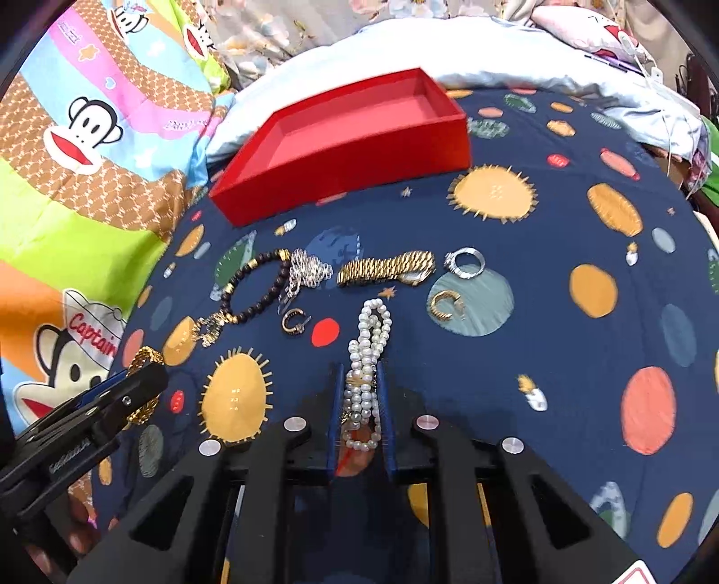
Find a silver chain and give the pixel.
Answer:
(310, 269)

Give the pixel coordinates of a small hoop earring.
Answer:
[294, 320]

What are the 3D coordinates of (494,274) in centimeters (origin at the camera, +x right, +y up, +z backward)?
(7.9, 1.7, -15.1)

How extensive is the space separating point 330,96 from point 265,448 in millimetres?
445

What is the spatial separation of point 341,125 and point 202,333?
316 millimetres

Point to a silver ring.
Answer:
(464, 263)

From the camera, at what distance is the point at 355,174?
0.21 m

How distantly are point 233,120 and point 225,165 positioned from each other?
0.474 ft

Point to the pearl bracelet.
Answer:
(366, 368)

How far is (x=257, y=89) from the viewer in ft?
2.13

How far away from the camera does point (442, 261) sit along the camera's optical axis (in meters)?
0.17

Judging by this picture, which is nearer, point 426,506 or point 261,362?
point 426,506

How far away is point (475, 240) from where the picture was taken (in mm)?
167

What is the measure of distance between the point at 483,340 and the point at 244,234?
0.769 ft

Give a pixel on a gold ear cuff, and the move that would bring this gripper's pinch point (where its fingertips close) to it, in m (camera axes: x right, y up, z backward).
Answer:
(444, 303), offset (0.046, 0.036, -0.023)

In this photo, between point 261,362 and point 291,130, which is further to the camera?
point 291,130

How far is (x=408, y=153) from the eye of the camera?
0.20 m

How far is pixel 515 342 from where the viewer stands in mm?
127

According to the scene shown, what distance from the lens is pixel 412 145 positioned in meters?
0.19

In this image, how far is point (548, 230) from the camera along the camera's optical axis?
15.2cm

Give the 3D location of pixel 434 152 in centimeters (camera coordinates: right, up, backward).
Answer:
(5.9, 11.9, -19.3)

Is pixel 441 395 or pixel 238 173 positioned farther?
pixel 238 173

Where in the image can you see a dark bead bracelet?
(256, 287)
